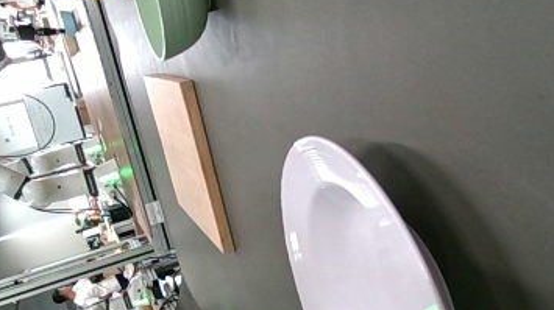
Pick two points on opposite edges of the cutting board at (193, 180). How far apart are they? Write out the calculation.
True span ≈ 24.2 cm
Edge pixels: (167, 75), (208, 237)
Span in the image = √((208 - 167)² + (237 - 75)²) = 167 px
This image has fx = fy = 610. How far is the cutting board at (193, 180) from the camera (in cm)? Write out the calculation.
Distance = focal length × true span / span in the image = 610 × 24.2 / 167 = 88.4 cm
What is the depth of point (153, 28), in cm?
62.7
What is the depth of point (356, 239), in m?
0.40
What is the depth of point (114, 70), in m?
1.98
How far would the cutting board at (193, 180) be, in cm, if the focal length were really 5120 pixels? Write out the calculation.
Distance = focal length × true span / span in the image = 5120 × 24.2 / 167 = 741.9 cm
